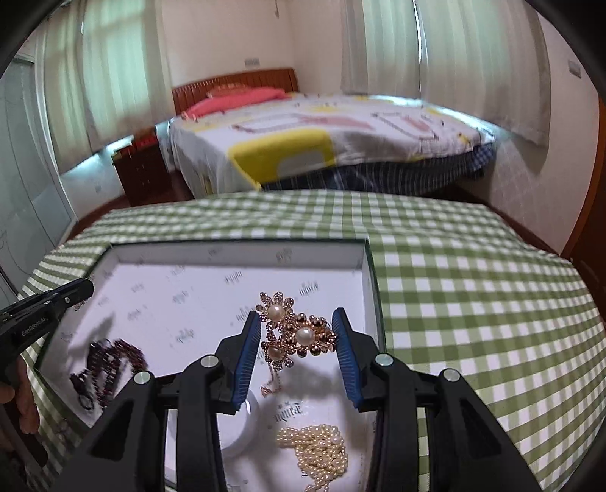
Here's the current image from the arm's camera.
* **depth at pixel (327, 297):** 0.198 meters
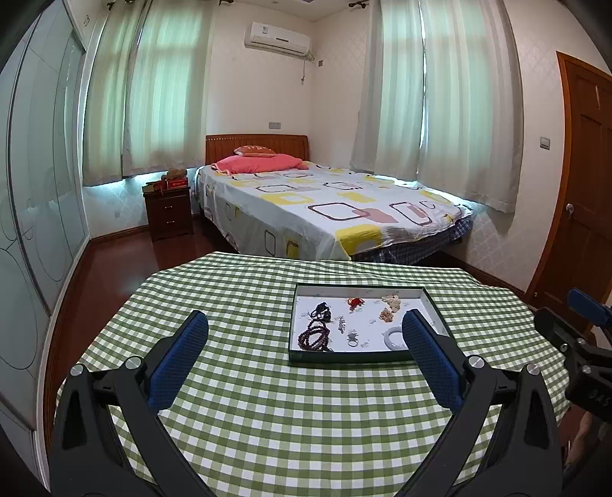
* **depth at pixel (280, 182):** 1.639 meters
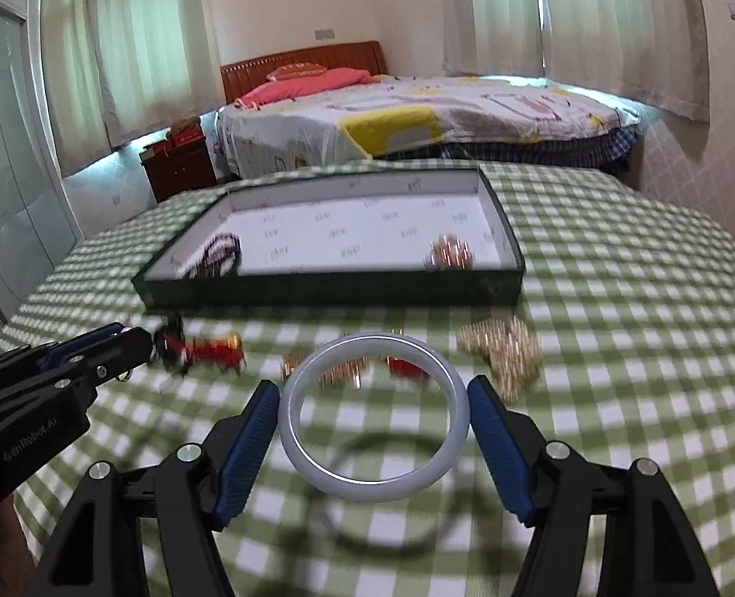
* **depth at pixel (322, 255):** 0.300 meters
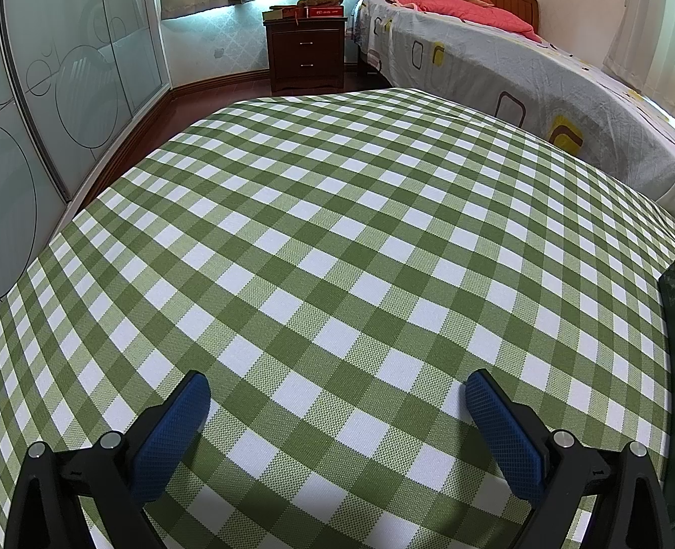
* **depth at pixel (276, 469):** 0.091 meters
